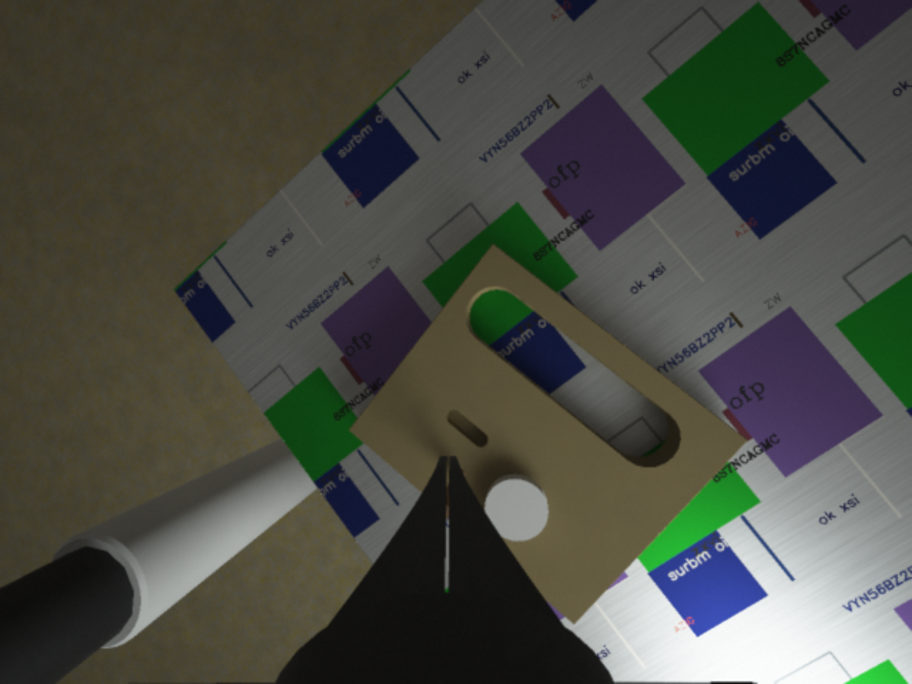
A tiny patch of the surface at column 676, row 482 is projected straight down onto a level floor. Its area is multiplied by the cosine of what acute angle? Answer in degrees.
0
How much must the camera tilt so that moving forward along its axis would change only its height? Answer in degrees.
9
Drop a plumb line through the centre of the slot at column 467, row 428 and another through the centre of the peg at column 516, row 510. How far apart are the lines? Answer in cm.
6
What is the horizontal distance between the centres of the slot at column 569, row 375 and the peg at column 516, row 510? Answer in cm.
9
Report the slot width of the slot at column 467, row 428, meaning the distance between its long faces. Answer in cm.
1
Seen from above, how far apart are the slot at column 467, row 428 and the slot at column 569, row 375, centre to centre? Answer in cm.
7
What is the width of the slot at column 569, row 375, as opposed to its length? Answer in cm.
4
